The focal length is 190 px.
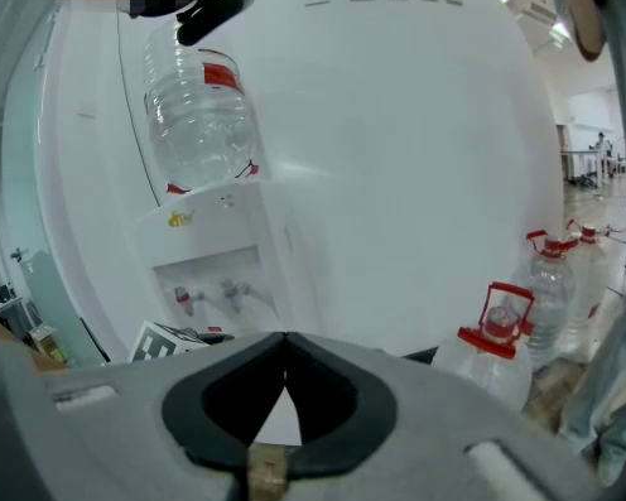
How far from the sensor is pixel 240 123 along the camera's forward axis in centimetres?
34.0

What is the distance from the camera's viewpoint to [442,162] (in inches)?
20.08

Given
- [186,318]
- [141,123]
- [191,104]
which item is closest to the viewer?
[191,104]

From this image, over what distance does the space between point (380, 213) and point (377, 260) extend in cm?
14.9

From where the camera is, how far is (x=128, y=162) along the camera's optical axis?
0.490m

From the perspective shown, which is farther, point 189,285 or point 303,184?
point 303,184

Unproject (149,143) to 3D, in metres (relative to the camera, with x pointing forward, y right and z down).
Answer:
(0.473, -0.579, -0.384)

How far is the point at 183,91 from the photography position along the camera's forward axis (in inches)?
9.80

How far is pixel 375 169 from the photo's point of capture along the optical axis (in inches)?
20.74

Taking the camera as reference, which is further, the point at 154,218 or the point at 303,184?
the point at 303,184

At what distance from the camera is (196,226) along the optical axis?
0.280 m

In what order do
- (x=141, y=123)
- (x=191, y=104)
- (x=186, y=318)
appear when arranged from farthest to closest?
(x=141, y=123)
(x=186, y=318)
(x=191, y=104)

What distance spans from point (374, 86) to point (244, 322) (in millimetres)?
727

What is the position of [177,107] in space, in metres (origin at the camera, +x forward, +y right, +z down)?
(0.258, -0.260, -0.281)

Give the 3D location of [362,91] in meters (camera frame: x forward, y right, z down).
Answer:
(0.454, 0.161, -0.461)

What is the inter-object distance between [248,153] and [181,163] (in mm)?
151

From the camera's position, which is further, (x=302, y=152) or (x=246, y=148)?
(x=302, y=152)

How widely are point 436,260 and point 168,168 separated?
32.10 inches

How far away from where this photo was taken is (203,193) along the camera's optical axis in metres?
0.266

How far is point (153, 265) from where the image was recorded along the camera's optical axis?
12.28 inches

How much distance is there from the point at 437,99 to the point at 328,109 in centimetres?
35.4

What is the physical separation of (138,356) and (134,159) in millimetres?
751

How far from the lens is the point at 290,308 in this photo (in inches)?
13.26
